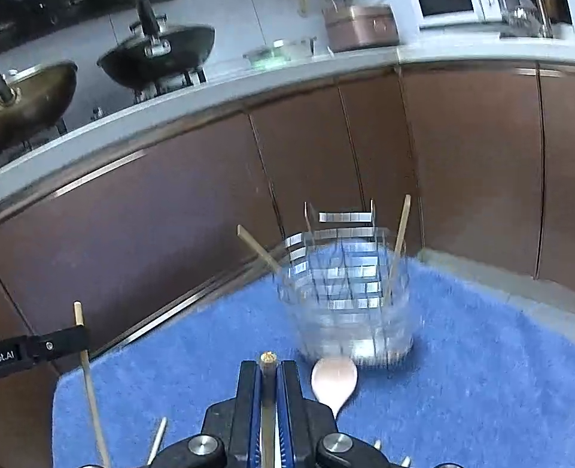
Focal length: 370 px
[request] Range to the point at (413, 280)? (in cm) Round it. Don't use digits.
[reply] fifty-two centimetres
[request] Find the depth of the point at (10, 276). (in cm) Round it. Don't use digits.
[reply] forty-eight centimetres
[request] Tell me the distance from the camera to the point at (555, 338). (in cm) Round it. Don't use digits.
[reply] thirty-five centimetres
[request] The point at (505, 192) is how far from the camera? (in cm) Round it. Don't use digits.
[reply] ninety-eight centimetres
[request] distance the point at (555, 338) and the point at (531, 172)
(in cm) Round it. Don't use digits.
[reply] seventy-two centimetres
